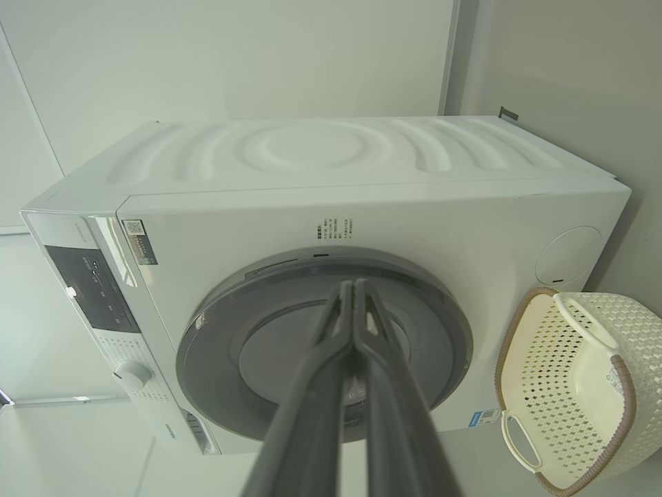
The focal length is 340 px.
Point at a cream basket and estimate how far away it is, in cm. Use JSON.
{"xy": [648, 373], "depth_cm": 37.4}
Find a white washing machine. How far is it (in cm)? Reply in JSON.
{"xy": [434, 213], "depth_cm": 43.3}
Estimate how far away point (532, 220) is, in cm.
46.0
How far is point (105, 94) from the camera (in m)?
0.866
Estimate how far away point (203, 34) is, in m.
0.825
